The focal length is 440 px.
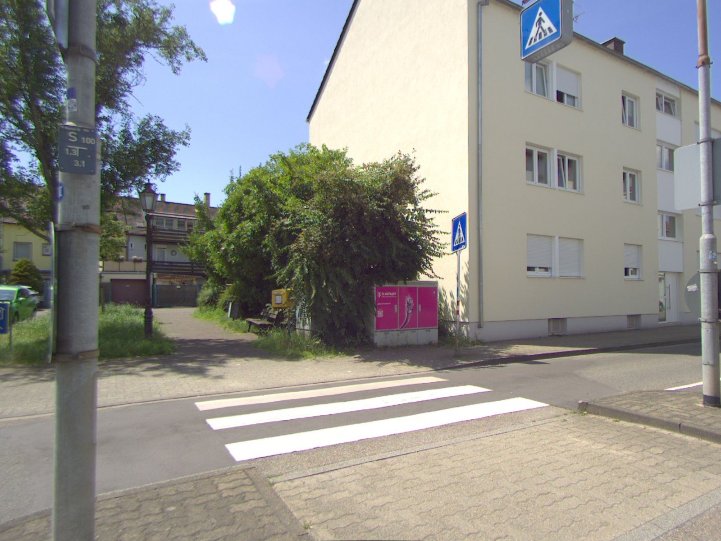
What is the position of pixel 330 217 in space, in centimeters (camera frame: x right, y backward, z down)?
(-70, -1026, -118)

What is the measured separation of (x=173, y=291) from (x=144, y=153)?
956 inches

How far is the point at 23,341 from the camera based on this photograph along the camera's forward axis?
1024 cm

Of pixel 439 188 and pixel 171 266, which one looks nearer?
pixel 439 188

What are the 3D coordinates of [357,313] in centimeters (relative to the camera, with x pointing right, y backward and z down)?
(-7, -1096, 103)

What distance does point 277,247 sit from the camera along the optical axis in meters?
11.2

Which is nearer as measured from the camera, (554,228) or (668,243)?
(554,228)

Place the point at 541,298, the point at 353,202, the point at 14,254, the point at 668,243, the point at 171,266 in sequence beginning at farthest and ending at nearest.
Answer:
1. the point at 171,266
2. the point at 14,254
3. the point at 668,243
4. the point at 541,298
5. the point at 353,202

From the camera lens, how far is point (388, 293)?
1113 cm

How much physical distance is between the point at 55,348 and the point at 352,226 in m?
6.65

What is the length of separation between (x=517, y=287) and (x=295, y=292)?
22.4 feet

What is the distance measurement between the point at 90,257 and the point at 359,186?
8830mm

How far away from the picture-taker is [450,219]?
10.8m

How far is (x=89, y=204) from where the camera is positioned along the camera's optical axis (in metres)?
2.07

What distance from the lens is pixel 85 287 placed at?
80.6 inches

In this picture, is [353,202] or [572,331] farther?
[572,331]

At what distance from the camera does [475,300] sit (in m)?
12.4

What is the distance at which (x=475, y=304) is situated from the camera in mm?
12430

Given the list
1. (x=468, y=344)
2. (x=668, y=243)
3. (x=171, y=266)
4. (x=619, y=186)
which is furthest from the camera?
(x=171, y=266)

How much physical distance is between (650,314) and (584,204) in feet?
18.8

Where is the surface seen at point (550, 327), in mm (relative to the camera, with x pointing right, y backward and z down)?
(6278, -14430, 1821)

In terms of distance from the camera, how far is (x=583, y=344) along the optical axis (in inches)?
441

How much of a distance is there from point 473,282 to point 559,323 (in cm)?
427
